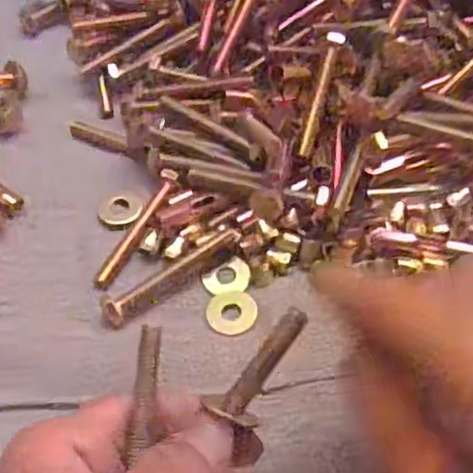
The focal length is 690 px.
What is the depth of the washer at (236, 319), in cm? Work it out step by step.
Edges: (205, 313), (258, 313)
Physical size ~ 2.2 cm
Apparent size = 258 - 205 = 53 px
Depth = focal length * physical size / apparent size = 690 * 2.2 / 53 = 28.6 cm
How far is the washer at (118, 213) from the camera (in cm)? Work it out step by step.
Edges: (97, 210), (143, 210)
Physical size ~ 2.1 cm
Apparent size = 143 - 97 = 46 px
Depth = focal length * physical size / apparent size = 690 * 2.1 / 46 = 31.5 cm
